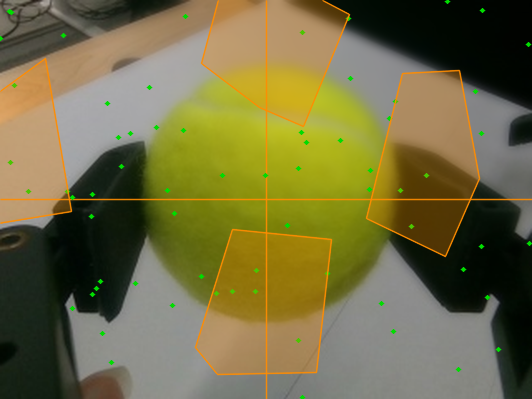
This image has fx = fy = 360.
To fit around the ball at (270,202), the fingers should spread 6.7 cm.
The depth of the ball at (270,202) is 8.1 cm.
